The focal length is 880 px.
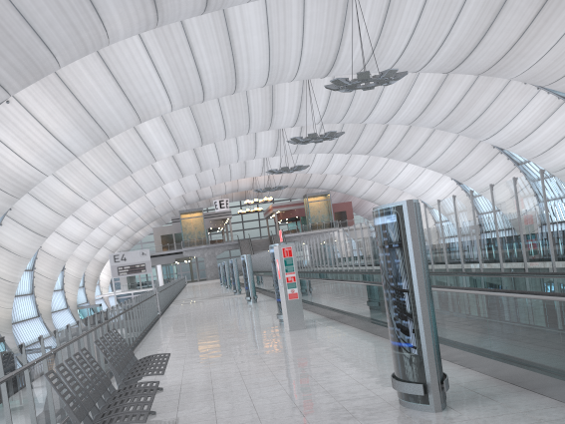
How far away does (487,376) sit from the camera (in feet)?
30.5

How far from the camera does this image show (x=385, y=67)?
172 feet

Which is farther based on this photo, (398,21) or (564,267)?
(398,21)

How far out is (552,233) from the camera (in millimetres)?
11366

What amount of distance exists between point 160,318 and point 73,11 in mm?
10903

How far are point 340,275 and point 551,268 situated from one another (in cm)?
1545

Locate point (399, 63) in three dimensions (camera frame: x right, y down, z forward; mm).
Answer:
(6682, -8508, 51597)

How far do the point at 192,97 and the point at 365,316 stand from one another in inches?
1384

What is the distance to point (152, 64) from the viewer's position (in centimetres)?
4513

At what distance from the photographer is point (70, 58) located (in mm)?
33142

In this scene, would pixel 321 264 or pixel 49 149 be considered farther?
pixel 49 149

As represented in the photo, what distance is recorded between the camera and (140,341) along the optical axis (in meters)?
21.0

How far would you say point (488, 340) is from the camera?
31.4ft

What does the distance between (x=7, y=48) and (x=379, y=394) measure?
23.7m

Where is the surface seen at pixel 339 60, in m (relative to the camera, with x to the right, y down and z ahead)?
(3.15, -8.41, 49.89)

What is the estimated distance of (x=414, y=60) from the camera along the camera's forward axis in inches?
2013

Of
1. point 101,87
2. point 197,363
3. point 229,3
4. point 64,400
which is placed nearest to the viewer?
point 64,400

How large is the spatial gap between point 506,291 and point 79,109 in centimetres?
3949

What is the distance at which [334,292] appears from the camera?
20.1 metres

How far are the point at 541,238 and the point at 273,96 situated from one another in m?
53.4

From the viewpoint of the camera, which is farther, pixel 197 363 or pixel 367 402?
pixel 197 363

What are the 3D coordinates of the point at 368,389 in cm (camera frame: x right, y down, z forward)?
(92, 191, 947)

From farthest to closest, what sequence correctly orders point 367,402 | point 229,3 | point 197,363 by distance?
point 229,3 → point 197,363 → point 367,402
